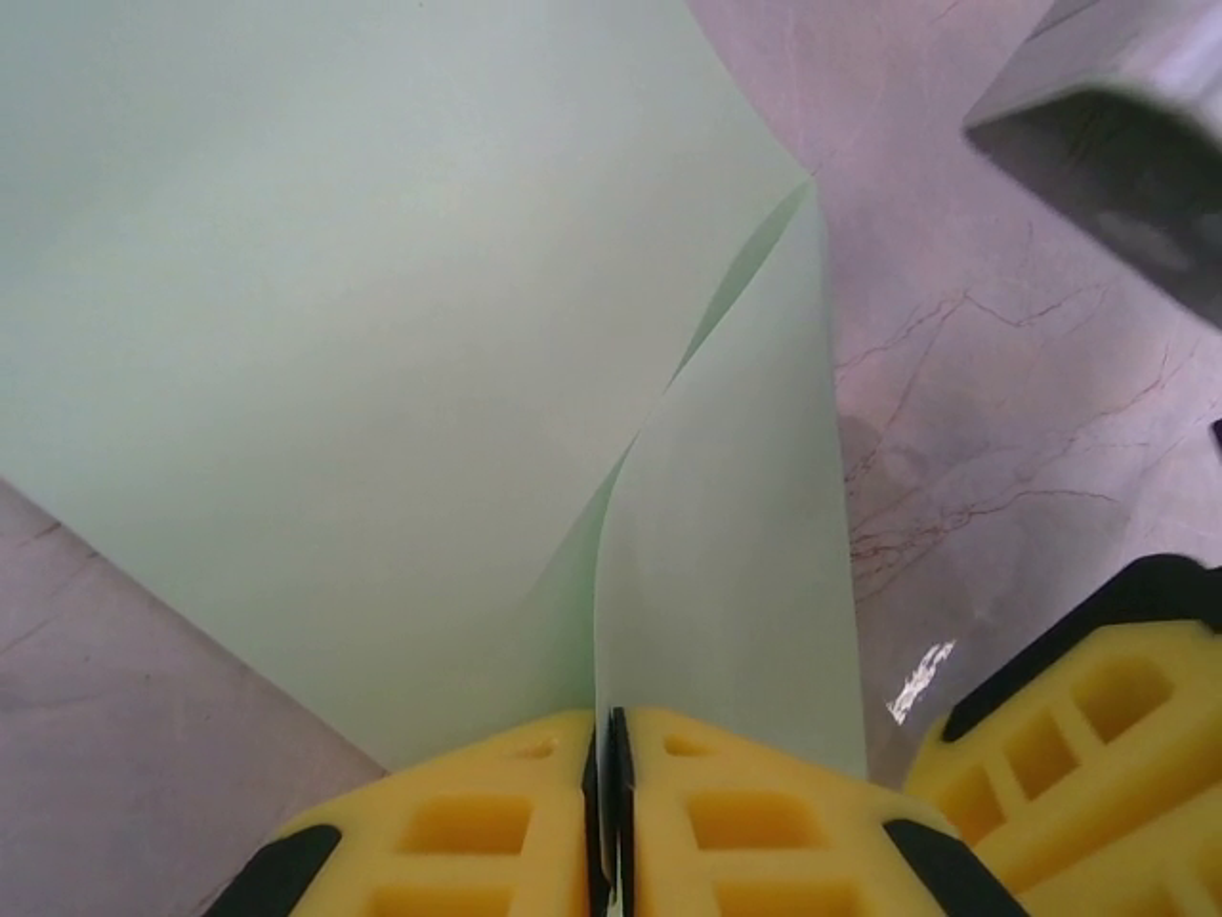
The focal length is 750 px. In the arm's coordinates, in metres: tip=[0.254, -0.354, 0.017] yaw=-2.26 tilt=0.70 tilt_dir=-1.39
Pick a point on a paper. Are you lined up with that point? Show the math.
Paper: pixel (363, 276)
Spot straight below the gripper: (600, 741)
Offset right in the image ≈ -0.030 m
Offset up in the image ≈ 0.055 m
Image right, in the arm's axes = (cos(yaw), sin(yaw)) = (cos(-2.26), sin(-2.26)) = (-0.636, -0.772)
Image up, in the arm's axes = (-sin(yaw), cos(yaw)) = (0.772, -0.636)
Move = offset right · image right + offset up · image up = -0.030 · (-0.636, -0.772) + 0.055 · (0.772, -0.636) = (0.062, -0.012) m
Target = tip + move = (0.254, -0.354) + (0.062, -0.012) = (0.316, -0.366) m
Length of the move = √(0.062² + (-0.012)²) = 0.063 m
Lined up (within 0.02 m)? 0.063 ≥ 0.02, so no
